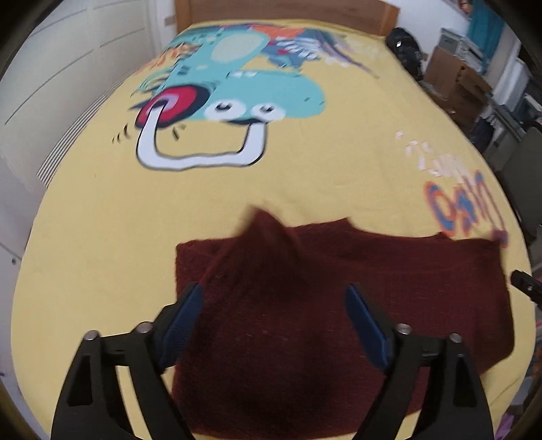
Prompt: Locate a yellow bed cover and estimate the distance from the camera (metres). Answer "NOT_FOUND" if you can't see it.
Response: x=102, y=220, 0.241 m

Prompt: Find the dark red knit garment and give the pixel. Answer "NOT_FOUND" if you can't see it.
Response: x=339, y=288

